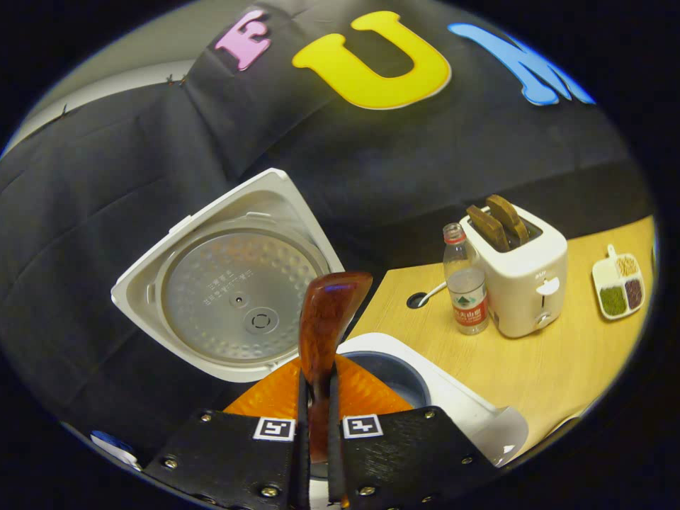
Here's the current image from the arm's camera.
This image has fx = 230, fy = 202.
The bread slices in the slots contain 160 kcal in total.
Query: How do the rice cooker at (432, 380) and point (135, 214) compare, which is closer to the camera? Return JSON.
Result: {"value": "rice cooker at (432, 380)"}
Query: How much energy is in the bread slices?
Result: 160 kcal
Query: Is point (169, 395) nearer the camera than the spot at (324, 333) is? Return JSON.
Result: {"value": false}
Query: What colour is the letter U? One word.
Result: Yellow
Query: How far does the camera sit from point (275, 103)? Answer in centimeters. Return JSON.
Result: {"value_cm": 46.9}
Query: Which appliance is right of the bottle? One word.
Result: Toaster
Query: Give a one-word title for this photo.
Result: Kitchenware
